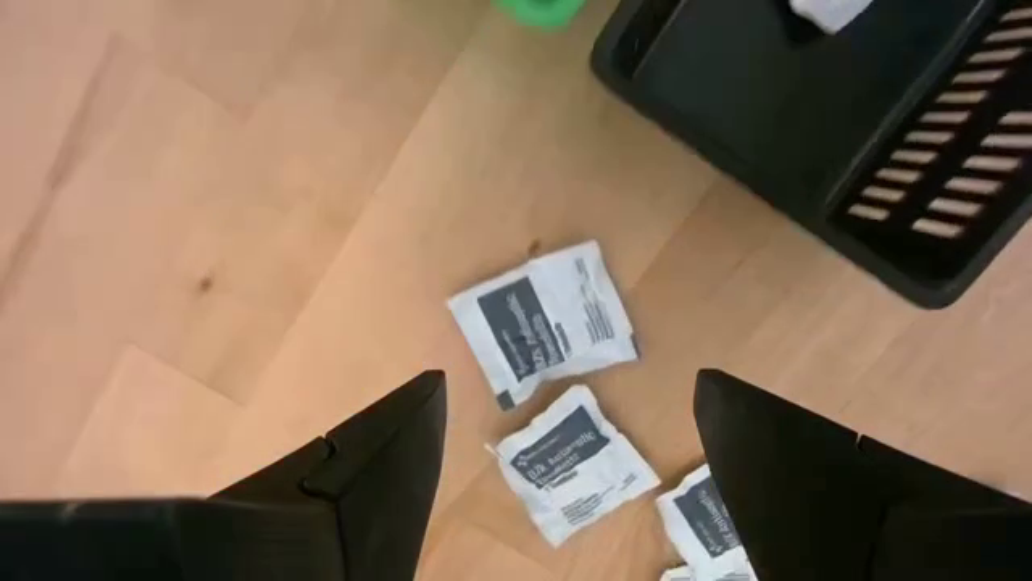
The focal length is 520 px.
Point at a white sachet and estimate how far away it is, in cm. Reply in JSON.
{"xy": [574, 468], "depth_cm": 20.1}
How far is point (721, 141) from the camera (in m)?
0.172
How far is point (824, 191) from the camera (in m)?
0.176
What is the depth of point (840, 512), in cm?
6.4
